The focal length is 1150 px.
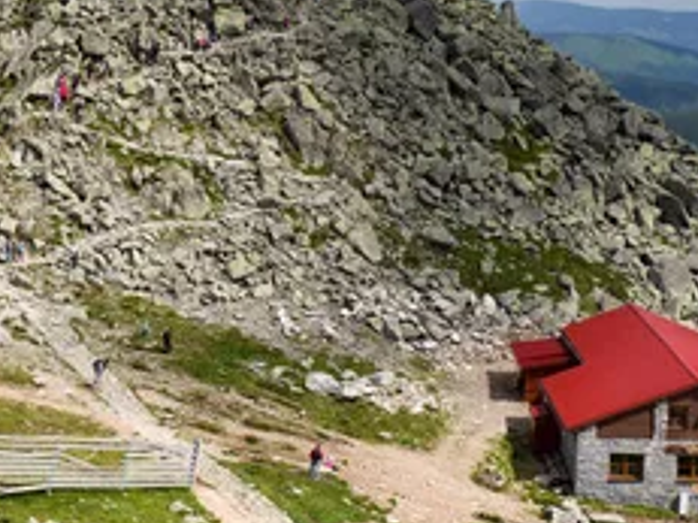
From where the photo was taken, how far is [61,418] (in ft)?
194

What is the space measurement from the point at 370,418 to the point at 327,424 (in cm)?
367

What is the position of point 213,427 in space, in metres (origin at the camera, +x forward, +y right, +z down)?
(65.16, -7.76, 9.41)

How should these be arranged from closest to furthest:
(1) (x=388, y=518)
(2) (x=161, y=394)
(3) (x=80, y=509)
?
(3) (x=80, y=509) → (1) (x=388, y=518) → (2) (x=161, y=394)

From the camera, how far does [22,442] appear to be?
48.6 meters

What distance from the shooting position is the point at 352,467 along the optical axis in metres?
64.5

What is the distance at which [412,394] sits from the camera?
259ft

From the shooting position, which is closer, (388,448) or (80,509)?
(80,509)

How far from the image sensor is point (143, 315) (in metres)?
79.3

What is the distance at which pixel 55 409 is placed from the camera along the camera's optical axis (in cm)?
6058

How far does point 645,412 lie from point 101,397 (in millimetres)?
31432

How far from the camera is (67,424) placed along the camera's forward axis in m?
58.4

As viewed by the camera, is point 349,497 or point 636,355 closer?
point 349,497

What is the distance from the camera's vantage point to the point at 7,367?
66.0 meters

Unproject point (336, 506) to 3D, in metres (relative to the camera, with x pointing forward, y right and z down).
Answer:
(56.55, -0.71, 11.79)

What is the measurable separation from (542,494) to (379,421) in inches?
438

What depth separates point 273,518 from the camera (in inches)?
2049

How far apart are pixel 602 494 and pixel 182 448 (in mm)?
27539

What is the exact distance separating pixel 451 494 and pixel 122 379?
2025cm

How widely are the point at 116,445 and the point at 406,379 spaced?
33.0 meters

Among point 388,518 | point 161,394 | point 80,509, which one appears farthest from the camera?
point 161,394

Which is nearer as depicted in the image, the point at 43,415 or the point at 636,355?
the point at 43,415

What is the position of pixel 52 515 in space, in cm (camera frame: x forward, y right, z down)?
(4544, -1182, 1014)
